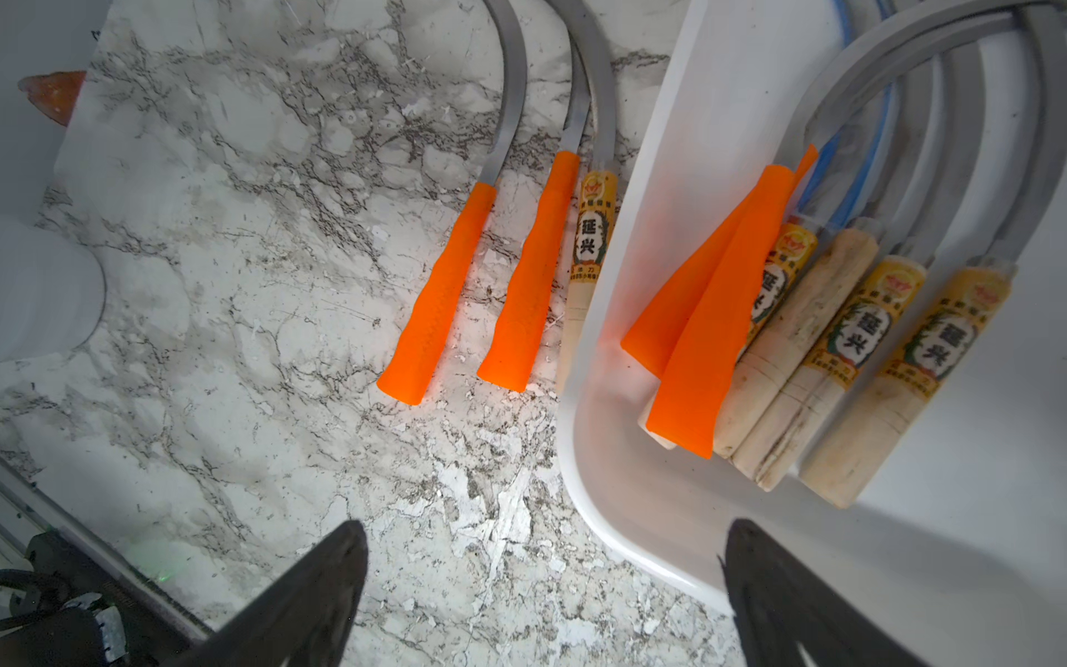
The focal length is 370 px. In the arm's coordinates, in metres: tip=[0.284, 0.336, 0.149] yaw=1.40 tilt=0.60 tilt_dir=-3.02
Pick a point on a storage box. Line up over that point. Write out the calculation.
Storage box: pixel (584, 451)
Where the gripper would land: (568, 474)
Error right in the picture ~ 0.007 m
Error up in the picture ~ 0.008 m
Picture right, in the arm's axes = (cos(yaw), sin(yaw)) = (cos(1.40), sin(1.40)) = (0.170, 0.985)
Picture up, in the arm's axes = (-sin(yaw), cos(yaw)) = (-0.985, 0.170)
Move = error right * picture right + error up * picture up = 0.007 * (0.170, 0.985) + 0.008 * (-0.985, 0.170) = (-0.007, 0.008) m
Target = tip + move = (0.284, 0.336) + (-0.007, 0.008) = (0.277, 0.344) m
Distance to move = sqrt((-0.007)**2 + 0.008**2) = 0.011 m
Lined up already (within 0.02 m)? 0.011 < 0.02, so yes
